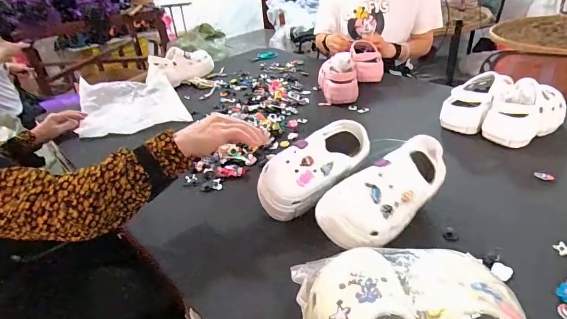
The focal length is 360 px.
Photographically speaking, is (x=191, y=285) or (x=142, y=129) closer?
(x=191, y=285)

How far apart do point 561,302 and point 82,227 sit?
66.5 centimetres

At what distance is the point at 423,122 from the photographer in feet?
2.997

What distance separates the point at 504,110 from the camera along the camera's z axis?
2.621 feet

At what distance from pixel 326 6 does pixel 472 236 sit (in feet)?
3.780

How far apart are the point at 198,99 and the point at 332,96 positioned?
1.383ft

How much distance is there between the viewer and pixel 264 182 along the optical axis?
2.050 ft

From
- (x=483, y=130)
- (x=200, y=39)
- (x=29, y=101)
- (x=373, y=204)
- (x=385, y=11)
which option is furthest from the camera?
(x=200, y=39)

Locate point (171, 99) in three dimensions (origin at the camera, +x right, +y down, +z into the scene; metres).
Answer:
(-0.344, -0.186, 1.107)

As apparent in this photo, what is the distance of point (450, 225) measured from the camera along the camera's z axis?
1.974 feet

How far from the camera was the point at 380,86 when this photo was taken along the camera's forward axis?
3.758 ft

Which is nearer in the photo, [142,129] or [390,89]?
[142,129]

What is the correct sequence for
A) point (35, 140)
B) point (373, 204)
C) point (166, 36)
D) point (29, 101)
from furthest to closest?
1. point (166, 36)
2. point (29, 101)
3. point (35, 140)
4. point (373, 204)

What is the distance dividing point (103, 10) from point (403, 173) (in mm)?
2650

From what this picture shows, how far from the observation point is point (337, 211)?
518 millimetres

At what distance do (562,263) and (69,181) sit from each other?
0.723 meters

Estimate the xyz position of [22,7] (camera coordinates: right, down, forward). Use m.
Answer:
(-1.426, -0.829, 1.967)

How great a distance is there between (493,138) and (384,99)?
333mm

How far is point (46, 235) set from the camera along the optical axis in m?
0.530

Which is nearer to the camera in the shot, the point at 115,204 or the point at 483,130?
the point at 115,204

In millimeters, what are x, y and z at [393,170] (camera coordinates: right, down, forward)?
(162, 16, 531)

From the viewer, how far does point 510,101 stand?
802 millimetres

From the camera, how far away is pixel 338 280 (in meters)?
0.425
